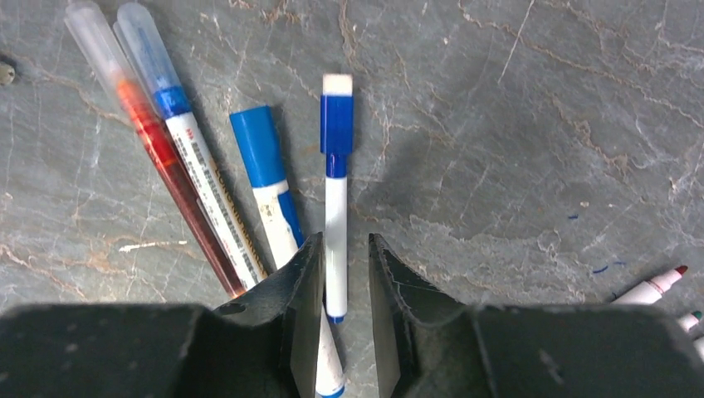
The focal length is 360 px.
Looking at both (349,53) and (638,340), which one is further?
(349,53)

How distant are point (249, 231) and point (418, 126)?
0.293 ft

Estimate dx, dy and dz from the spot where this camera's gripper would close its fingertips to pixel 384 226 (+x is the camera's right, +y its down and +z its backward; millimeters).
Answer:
(17, -5, -14)

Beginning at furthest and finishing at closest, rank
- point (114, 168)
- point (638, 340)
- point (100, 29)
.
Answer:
point (114, 168) > point (100, 29) > point (638, 340)

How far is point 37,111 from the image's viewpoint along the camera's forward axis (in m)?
0.15

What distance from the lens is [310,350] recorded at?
95mm

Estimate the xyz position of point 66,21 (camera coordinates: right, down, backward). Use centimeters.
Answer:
(-10.9, -6.9, -13.7)

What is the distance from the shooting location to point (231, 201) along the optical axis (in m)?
0.16

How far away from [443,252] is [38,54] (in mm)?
191

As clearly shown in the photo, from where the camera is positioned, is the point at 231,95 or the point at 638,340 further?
the point at 231,95

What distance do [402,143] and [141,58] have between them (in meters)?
0.11

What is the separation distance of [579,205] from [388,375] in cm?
12.8

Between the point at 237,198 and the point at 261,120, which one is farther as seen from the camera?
the point at 237,198

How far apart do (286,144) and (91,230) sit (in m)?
0.10

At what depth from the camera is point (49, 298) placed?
0.18 meters

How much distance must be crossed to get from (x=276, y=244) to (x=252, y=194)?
0.03 m

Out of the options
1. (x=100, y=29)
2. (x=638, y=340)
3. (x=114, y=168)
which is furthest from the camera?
(x=114, y=168)

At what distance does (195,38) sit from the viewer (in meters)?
0.14

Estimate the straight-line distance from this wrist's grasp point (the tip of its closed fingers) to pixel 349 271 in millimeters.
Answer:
27

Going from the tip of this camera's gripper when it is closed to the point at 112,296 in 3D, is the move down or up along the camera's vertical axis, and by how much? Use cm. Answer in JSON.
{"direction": "down", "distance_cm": 3.1}

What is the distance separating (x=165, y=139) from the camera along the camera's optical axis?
149 millimetres

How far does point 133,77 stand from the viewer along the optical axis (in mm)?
141

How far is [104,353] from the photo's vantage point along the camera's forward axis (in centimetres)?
3.2

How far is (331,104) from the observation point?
0.450 feet

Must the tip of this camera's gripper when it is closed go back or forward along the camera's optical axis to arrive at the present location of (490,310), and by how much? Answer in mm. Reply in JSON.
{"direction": "back", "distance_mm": 115}

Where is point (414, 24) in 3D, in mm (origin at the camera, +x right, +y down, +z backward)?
(25, -68, -139)

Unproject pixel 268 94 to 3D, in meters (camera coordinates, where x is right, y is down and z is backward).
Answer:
(-0.034, -0.044, -0.148)
